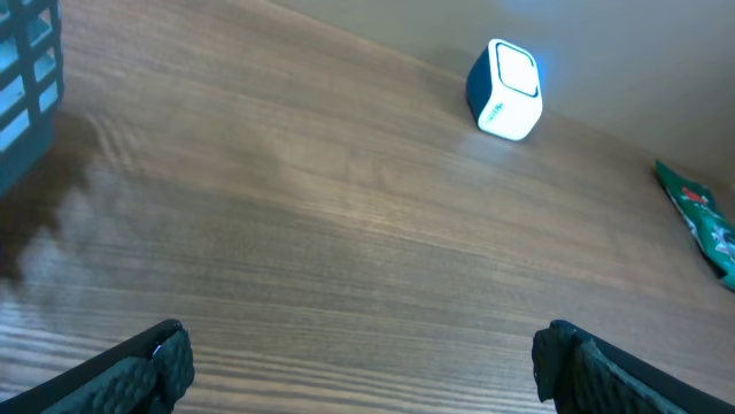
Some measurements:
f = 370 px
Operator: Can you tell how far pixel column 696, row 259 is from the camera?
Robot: About 553 millimeters.
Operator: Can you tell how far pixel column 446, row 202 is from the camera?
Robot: About 399 millimeters.
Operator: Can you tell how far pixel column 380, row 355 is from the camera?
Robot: About 261 millimeters.
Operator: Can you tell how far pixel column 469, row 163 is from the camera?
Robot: About 469 millimeters.
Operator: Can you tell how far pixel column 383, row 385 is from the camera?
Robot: About 249 millimeters.
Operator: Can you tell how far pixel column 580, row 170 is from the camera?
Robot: About 587 millimeters.
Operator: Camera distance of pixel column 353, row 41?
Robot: About 558 millimeters.
